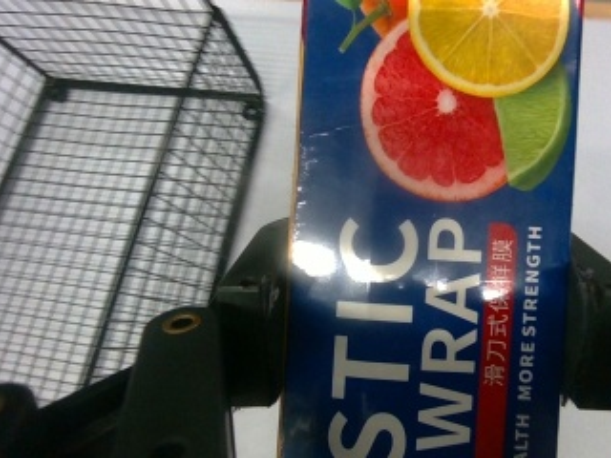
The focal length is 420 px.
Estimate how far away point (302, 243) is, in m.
0.070
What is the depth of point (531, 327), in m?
0.067
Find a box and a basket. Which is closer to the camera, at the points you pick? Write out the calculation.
Box: at (438, 138), depth ≈ 6.8 cm
Basket: at (113, 102), depth ≈ 35.1 cm
Compare the depths: 6.8 < 35.1
Closer to the camera: box
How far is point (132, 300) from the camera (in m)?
0.299
